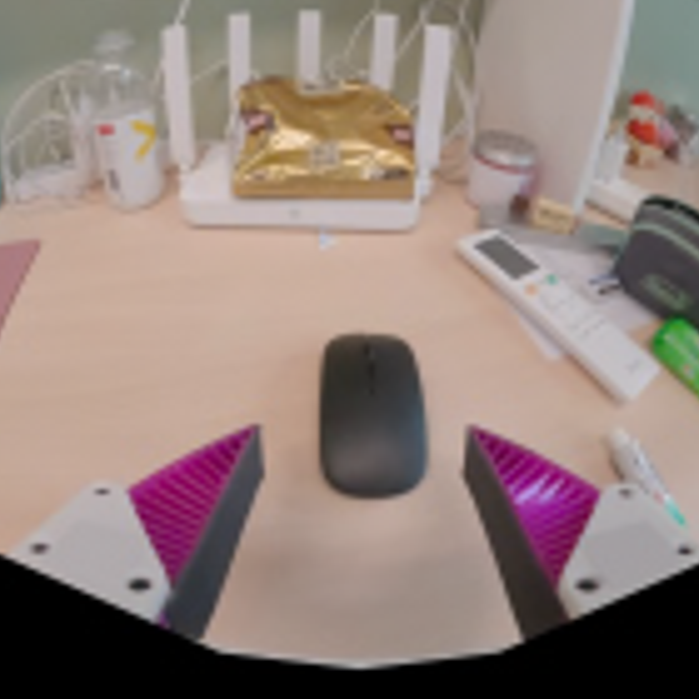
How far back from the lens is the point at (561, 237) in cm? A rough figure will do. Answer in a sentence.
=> The distance between the lens and the point at (561, 237) is 37 cm.
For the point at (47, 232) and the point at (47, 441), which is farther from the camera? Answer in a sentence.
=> Given the point at (47, 232) and the point at (47, 441), the farther one from the lens is the point at (47, 232).
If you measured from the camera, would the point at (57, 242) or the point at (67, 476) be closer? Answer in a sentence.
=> Between the point at (57, 242) and the point at (67, 476), the one more in the foreground is the point at (67, 476).
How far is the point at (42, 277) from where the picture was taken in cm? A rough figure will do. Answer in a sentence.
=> From where the picture was taken, the point at (42, 277) is about 33 cm away.
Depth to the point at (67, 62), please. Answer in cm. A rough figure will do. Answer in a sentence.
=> Seen from the camera, the point at (67, 62) lies at a depth of 36 cm.
